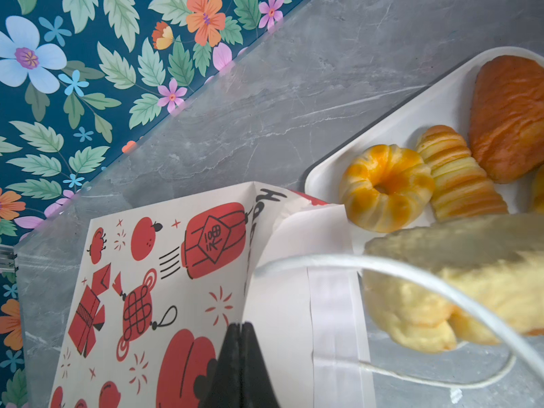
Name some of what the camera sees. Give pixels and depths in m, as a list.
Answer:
- paper bag [155, 282]: 0.175 m
- tray [424, 102]: 0.328 m

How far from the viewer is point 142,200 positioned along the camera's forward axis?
372 millimetres

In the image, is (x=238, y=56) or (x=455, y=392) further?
(x=238, y=56)

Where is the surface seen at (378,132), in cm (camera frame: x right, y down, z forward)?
(13.8, -8.9, 32.5)

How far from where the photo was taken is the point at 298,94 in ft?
1.245

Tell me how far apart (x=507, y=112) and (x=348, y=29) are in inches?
10.06

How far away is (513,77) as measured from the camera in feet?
0.902

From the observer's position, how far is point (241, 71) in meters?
0.423

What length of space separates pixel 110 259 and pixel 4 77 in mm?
300

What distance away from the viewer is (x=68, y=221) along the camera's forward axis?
1.274 feet

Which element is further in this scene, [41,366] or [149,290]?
[41,366]

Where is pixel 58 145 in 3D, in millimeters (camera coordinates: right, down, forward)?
(-377, -98, 358)

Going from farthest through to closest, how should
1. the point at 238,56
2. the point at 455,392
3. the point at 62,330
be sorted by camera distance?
the point at 238,56 > the point at 62,330 > the point at 455,392

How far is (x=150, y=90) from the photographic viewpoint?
15.73 inches

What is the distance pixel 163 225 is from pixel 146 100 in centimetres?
32.6

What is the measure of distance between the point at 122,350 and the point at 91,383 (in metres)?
0.041

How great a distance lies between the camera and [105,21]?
0.303 metres

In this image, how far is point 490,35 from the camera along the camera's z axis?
348mm
